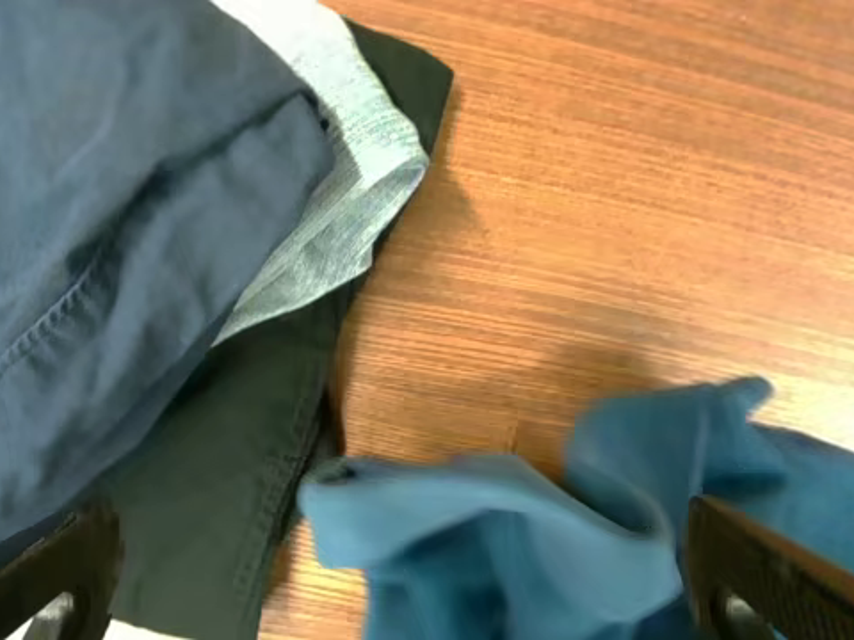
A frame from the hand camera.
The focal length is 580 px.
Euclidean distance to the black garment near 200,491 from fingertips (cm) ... 16
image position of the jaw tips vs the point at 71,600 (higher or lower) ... higher
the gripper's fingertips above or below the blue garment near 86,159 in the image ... below
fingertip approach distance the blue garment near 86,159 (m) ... 0.08
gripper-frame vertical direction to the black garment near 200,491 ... down
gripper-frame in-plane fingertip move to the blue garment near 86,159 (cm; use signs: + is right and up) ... -8, 5
